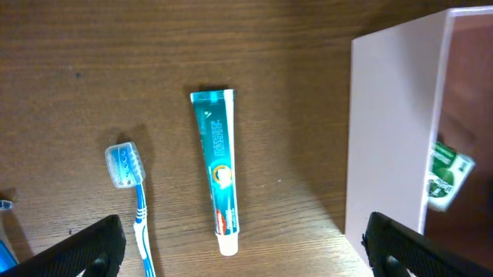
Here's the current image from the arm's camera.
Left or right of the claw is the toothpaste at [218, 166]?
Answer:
left
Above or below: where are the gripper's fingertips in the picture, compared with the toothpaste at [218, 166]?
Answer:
below
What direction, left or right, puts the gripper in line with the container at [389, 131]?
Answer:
right
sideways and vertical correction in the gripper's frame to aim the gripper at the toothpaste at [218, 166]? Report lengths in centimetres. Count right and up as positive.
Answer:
[-2.4, -4.0]
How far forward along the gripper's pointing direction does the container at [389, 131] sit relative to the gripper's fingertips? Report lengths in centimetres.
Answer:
8.3
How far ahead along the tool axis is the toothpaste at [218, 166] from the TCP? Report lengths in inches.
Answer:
4.2
